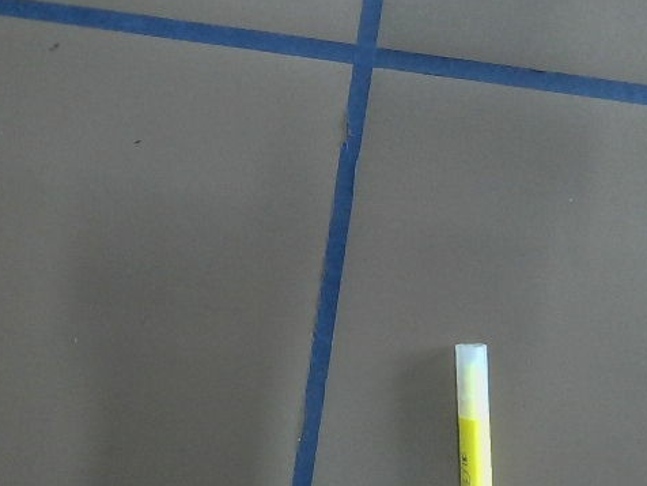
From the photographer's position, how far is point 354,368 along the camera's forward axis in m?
0.323

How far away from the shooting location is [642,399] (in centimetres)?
31.5

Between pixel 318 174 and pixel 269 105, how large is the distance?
0.144 ft

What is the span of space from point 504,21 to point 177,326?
0.757 ft

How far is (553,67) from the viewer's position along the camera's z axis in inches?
12.62

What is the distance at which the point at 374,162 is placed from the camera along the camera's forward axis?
325 millimetres

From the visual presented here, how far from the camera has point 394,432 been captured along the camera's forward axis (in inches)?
12.65

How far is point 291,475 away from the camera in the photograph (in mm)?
323

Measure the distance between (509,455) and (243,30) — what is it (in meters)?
0.258

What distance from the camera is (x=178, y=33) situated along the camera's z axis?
0.331 meters

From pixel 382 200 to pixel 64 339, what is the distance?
0.180 meters

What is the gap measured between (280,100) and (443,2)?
0.322 ft

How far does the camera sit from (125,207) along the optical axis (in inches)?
13.03

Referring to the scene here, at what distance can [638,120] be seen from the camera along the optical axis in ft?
1.043

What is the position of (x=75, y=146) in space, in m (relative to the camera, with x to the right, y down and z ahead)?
(-0.128, -0.050, 0.333)

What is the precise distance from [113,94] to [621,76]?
262mm

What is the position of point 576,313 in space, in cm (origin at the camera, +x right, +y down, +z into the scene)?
(13.1, 3.6, 31.7)

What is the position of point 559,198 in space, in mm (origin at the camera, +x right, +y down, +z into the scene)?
(121, -23, 319)
